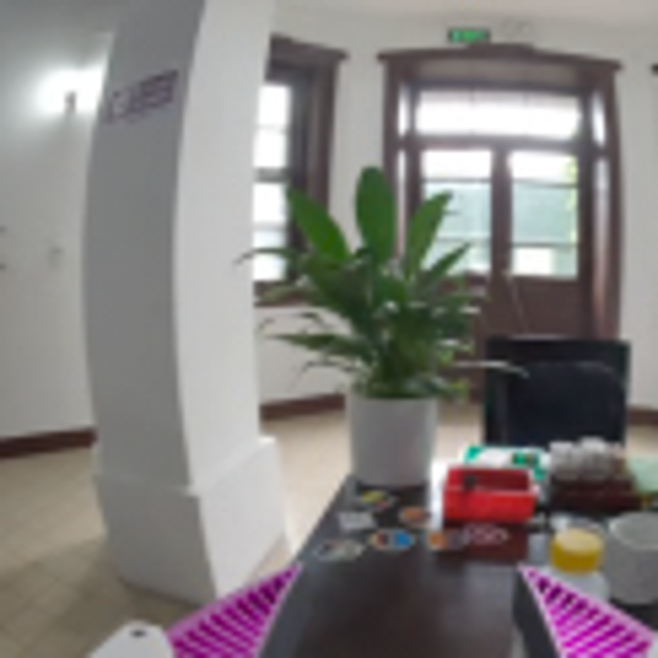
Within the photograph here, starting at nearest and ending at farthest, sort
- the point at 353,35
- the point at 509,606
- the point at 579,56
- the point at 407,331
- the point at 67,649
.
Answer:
the point at 509,606, the point at 407,331, the point at 67,649, the point at 579,56, the point at 353,35

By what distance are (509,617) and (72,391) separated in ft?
11.121

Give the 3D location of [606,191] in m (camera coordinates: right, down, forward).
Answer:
(2.007, -1.101, 2.984)

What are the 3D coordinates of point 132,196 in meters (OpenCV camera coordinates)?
(-0.613, -0.414, 1.319)

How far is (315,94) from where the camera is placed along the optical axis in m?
3.526

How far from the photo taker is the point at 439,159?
3.699 metres

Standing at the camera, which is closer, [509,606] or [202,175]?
[509,606]

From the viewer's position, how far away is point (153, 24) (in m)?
1.262

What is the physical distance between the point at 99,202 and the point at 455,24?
3241mm

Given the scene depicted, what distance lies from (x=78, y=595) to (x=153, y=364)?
98.3 centimetres

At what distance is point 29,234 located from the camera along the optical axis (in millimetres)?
2762

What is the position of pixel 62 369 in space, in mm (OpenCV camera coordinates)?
(-1962, 223, 3018)

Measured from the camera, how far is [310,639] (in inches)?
15.97

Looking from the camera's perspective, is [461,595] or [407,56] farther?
[407,56]

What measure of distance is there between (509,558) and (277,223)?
11.753 ft

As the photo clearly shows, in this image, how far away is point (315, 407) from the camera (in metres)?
3.802

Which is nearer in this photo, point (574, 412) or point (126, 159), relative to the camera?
point (574, 412)

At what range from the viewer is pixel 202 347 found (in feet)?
4.719

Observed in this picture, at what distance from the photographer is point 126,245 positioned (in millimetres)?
1338

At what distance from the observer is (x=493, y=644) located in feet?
1.216

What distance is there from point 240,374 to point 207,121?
2.852 ft

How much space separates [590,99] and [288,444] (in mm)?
3580

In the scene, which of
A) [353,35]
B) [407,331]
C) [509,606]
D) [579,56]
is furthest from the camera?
[353,35]
